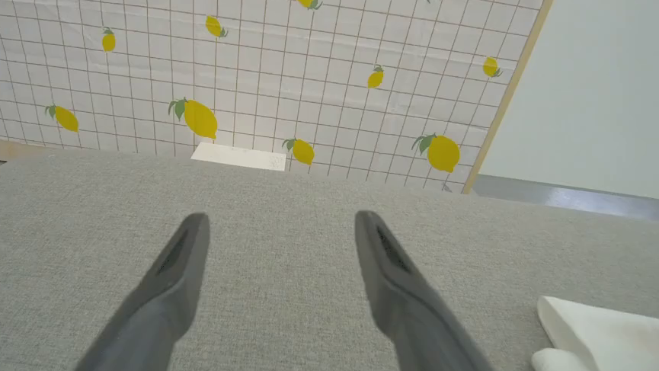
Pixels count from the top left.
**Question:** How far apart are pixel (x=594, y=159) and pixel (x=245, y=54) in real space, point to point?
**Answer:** 105.1 cm.

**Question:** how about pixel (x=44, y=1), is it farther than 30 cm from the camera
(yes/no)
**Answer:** Yes.

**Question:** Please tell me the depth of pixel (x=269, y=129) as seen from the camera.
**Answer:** 91.6 cm.

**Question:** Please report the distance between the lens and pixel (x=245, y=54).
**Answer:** 82.2 cm.

